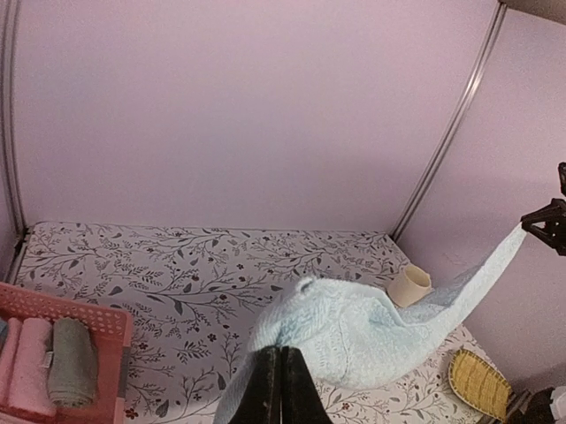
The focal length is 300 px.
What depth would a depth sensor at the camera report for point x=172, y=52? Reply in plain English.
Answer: Around 49.9 cm.
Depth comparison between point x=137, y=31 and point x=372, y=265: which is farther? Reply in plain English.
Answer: The farther one is point x=372, y=265.
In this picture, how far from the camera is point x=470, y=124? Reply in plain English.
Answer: Maybe 81.9 cm.
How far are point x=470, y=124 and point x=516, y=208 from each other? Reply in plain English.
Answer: I'd say 31.0 cm.
